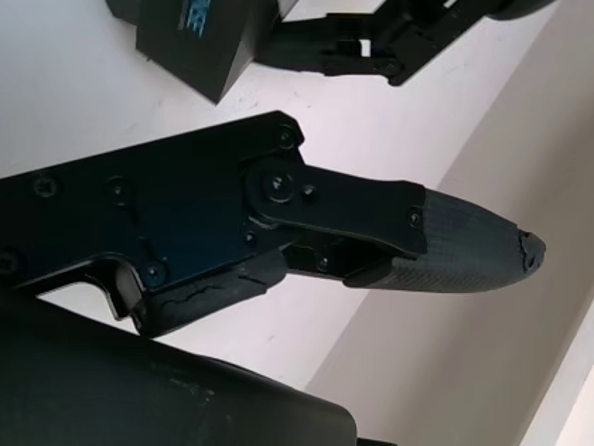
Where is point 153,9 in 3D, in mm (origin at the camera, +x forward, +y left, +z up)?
(220, 55, 81)

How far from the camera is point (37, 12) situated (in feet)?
0.695

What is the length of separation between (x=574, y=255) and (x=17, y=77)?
2.692 feet

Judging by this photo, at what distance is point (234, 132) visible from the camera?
0.310 ft

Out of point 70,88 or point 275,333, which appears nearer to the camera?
point 70,88

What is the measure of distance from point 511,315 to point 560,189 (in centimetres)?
21.9

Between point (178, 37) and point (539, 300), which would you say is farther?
point (539, 300)

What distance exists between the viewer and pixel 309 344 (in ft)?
2.195

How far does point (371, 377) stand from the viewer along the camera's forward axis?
74.9cm

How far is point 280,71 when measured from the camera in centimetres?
35.8

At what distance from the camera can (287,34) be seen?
0.273 meters

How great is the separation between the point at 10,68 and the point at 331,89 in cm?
25.2

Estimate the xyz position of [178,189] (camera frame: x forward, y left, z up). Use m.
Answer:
(0.088, 0.018, 0.005)

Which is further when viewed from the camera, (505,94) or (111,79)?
(505,94)

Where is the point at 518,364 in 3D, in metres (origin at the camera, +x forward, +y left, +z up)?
(0.779, -0.321, -0.205)

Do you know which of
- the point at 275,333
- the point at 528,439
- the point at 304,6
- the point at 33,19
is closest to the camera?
the point at 33,19

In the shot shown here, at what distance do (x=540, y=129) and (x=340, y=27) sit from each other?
702 mm

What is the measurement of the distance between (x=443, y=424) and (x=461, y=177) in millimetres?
362

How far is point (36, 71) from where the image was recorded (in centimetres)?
22.0

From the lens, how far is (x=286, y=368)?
0.636 metres

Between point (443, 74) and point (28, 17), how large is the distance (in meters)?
0.487

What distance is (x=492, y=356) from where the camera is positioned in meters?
0.779

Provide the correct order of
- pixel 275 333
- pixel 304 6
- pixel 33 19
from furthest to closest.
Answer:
pixel 275 333, pixel 304 6, pixel 33 19
